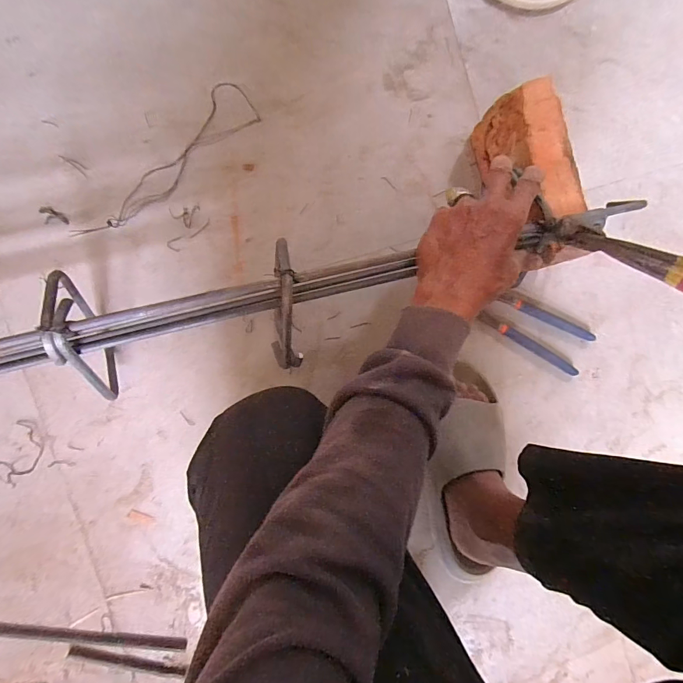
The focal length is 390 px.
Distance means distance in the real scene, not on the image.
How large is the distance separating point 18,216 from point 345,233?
36.1 cm

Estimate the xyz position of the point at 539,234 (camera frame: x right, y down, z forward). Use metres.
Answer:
(0.192, -0.104, 0.377)

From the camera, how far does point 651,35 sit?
532mm

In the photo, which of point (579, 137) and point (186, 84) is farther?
point (579, 137)

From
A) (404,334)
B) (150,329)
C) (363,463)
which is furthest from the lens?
(150,329)

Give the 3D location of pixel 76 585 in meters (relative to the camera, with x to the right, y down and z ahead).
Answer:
(-0.305, 0.280, 0.447)

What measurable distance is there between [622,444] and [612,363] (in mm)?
112

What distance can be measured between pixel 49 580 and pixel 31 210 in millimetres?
416

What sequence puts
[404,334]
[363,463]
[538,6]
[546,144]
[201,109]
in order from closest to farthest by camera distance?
[363,463] < [404,334] < [546,144] < [201,109] < [538,6]

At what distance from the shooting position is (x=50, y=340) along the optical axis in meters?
0.314

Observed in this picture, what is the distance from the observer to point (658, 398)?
54.1cm

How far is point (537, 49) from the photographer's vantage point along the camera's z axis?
1.649 ft

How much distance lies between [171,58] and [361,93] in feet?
0.724

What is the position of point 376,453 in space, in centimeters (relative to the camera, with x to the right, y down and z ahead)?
(2.3, 7.2, 25.0)

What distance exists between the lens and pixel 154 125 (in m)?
0.442

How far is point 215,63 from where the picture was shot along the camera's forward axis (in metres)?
0.450

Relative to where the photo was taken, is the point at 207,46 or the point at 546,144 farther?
the point at 207,46

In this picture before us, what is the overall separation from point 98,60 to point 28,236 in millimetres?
213

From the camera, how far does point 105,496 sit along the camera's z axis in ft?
1.480

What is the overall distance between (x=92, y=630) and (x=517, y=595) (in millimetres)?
523

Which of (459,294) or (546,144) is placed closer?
(459,294)

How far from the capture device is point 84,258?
1.453 feet

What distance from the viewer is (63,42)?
1.428 ft
